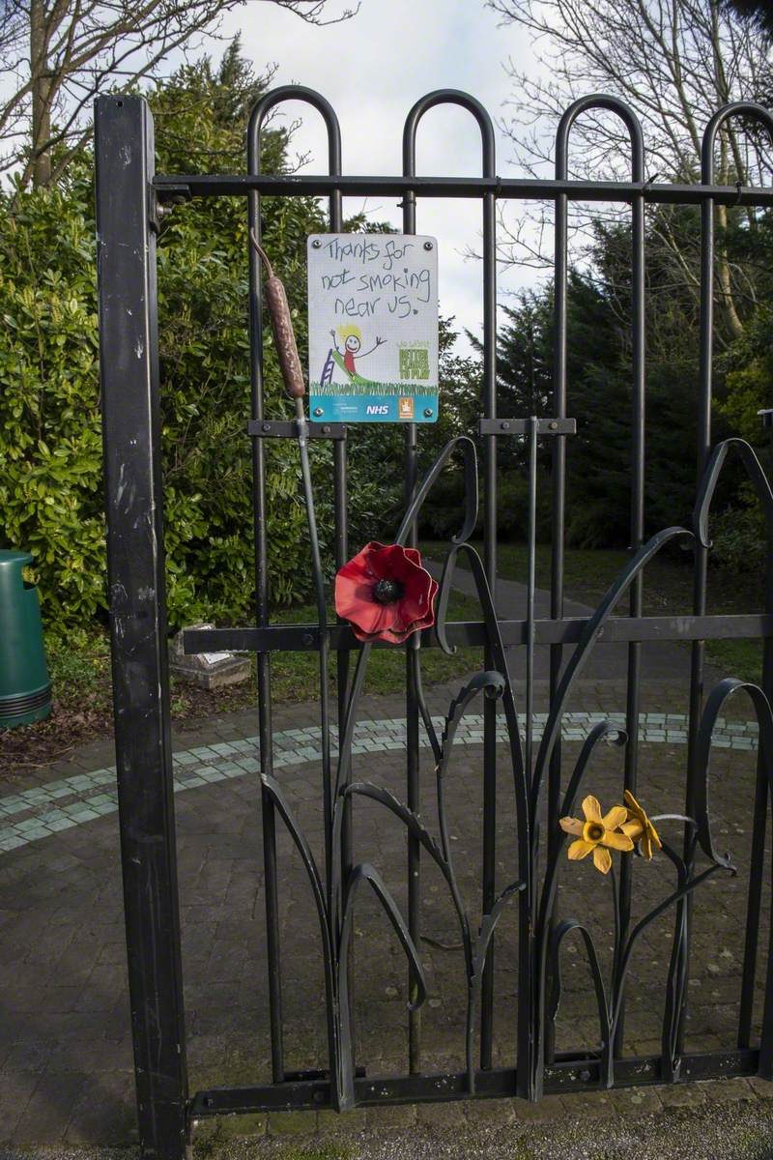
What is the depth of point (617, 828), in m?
1.944
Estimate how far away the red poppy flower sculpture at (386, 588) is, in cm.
182.9
